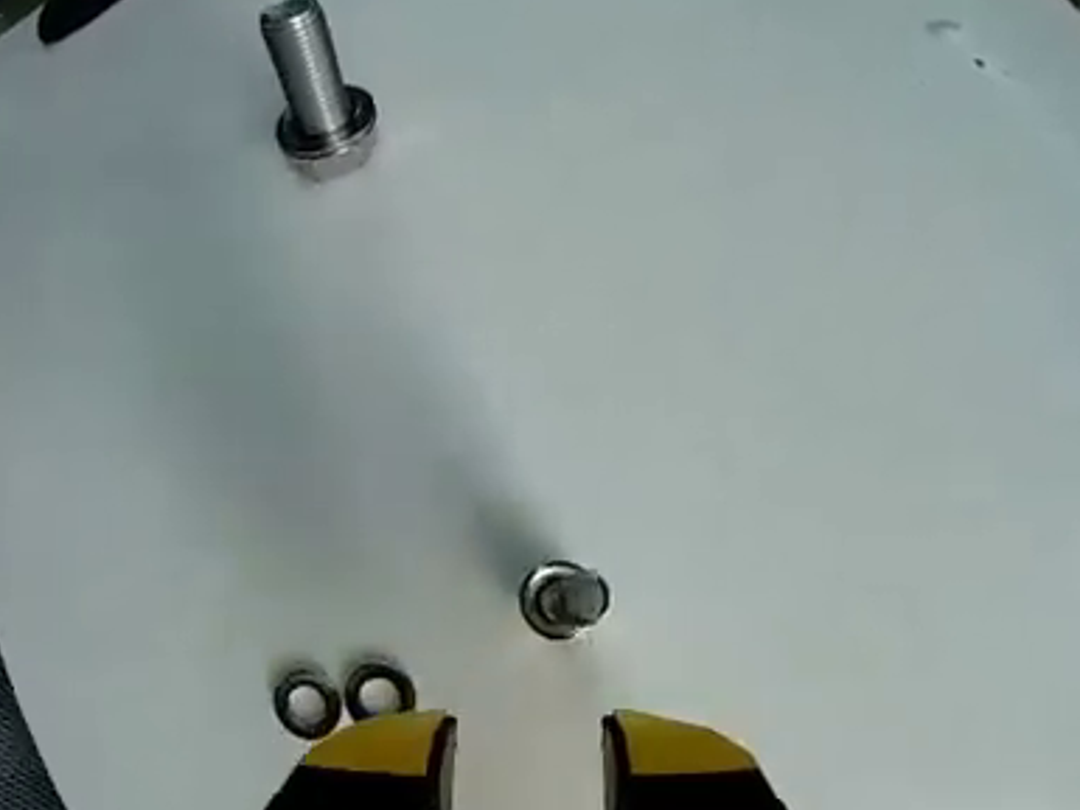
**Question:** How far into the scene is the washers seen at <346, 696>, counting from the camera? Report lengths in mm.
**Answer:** 143

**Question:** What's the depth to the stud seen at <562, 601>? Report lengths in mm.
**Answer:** 144

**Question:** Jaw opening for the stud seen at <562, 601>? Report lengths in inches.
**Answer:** 0.9

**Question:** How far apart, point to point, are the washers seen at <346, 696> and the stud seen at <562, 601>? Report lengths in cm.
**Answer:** 6.3

